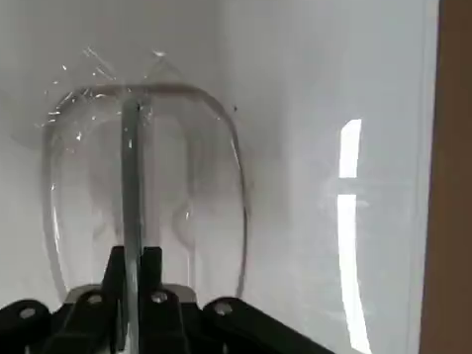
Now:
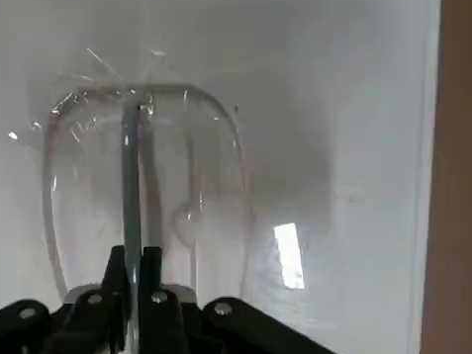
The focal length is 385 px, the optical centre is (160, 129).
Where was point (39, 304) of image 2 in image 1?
on the gripper
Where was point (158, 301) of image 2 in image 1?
on the gripper
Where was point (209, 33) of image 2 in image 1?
out of view
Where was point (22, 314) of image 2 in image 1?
on the gripper
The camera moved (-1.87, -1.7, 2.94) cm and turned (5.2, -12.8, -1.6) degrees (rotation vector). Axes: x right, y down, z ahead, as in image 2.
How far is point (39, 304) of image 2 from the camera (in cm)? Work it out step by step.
In image 1: it moves with the camera, so can't triangulate
Estimated depth ≈ 10.6 cm
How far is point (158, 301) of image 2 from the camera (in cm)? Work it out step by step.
In image 1: it moves with the camera, so can't triangulate
Estimated depth ≈ 10.6 cm
